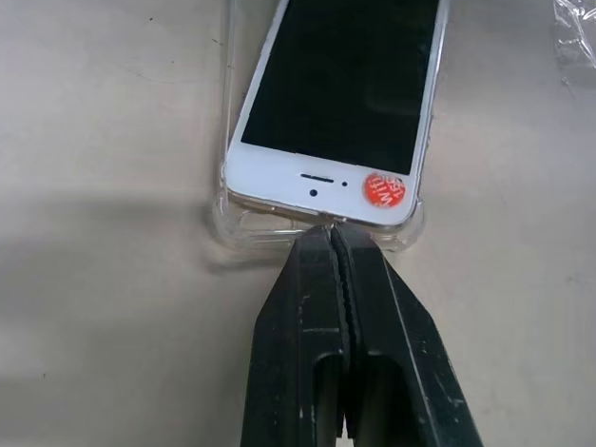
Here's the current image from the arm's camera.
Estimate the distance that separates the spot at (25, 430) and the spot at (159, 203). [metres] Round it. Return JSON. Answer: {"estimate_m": 0.06}
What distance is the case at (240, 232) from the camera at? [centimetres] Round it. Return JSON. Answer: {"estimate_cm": 10}
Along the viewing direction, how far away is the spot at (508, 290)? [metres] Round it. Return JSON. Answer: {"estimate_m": 0.10}
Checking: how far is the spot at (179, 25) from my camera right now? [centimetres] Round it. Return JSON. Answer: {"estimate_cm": 13}
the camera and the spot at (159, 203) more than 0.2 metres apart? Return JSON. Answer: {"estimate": false}
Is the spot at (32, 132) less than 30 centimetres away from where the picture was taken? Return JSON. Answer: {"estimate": true}
